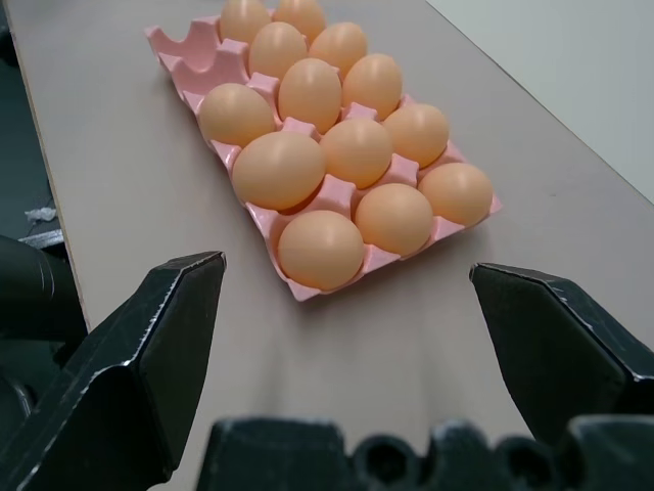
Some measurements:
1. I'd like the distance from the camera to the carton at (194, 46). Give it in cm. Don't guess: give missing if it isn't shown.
29.1
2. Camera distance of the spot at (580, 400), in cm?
6.5
